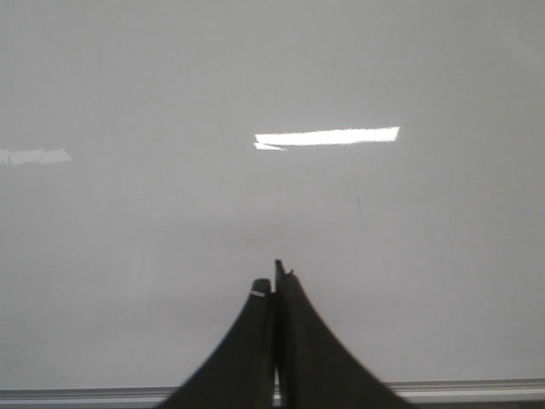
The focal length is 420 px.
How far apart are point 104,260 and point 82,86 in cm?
14.7

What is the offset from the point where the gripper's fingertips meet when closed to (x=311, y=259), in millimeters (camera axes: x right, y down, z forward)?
(32, 23, 236)

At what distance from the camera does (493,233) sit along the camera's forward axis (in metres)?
0.34

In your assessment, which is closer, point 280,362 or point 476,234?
point 280,362

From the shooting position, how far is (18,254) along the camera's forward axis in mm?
362

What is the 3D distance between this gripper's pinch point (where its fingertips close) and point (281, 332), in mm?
30

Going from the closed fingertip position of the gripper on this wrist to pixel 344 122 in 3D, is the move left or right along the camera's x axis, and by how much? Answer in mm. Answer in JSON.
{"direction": "right", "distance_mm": 57}

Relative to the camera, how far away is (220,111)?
0.34 meters

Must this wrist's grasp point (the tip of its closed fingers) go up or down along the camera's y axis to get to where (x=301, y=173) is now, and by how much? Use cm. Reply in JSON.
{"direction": "up", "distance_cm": 4.9}

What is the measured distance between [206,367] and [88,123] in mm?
324

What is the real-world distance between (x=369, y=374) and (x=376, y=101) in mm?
294

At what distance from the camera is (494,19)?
32.7cm

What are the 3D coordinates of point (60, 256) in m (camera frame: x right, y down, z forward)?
(-0.179, 0.052, 0.361)

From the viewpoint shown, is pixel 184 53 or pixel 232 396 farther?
pixel 184 53

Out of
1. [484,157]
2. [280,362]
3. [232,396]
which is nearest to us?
[232,396]

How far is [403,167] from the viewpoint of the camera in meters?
0.34

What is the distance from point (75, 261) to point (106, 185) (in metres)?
0.07

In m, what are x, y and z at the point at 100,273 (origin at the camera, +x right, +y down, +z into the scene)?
(-0.144, 0.067, 0.361)

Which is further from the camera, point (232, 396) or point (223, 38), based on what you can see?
point (223, 38)

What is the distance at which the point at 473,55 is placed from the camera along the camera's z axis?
330 mm

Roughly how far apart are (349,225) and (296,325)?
10.55 inches

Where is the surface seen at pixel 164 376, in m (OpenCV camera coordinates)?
(-0.091, 0.158, 0.368)

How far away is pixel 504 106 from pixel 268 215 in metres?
0.20

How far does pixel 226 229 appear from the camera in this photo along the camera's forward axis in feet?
1.16

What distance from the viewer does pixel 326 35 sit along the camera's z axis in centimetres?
33.6

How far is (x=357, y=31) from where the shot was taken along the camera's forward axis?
33.4cm

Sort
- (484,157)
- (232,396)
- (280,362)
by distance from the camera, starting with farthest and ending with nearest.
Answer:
1. (484,157)
2. (280,362)
3. (232,396)
